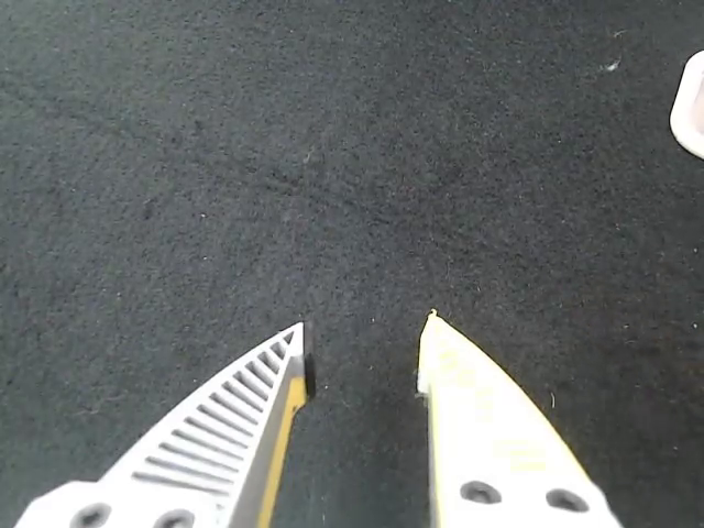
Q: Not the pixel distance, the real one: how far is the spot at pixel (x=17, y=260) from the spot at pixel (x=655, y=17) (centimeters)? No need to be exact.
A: 33 centimeters.
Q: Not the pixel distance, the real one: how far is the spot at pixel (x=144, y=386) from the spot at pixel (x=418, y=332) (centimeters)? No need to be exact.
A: 10 centimeters.
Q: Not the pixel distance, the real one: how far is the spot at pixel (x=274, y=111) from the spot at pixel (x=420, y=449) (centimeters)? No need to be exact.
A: 16 centimeters.
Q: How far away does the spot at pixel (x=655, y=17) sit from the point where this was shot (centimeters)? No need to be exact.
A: 27 centimeters.
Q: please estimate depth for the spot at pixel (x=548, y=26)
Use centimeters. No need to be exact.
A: 27 centimeters.
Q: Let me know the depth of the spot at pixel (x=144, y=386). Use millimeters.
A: 172 millimeters.
